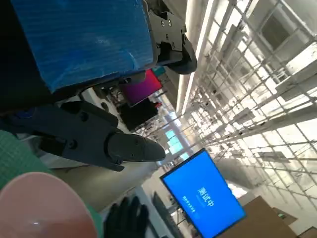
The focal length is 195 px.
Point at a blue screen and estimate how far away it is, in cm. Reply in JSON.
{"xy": [203, 198], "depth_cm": 115.4}
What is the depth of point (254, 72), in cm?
349.6
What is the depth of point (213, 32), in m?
3.983
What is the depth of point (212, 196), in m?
1.161
